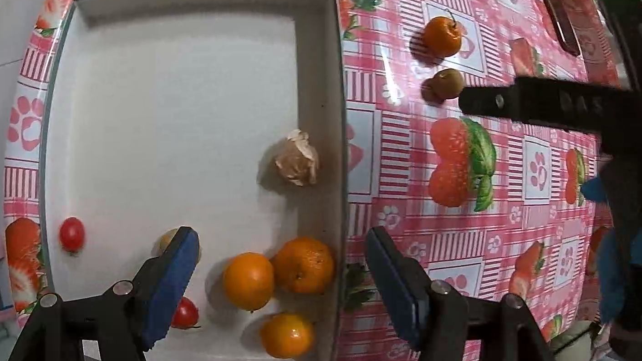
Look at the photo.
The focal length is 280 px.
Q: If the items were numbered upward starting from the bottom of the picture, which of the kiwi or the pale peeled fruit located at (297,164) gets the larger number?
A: The kiwi.
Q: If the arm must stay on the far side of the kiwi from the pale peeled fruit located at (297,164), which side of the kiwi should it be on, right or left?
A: Right.
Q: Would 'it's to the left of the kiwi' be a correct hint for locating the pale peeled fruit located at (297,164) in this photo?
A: Yes.
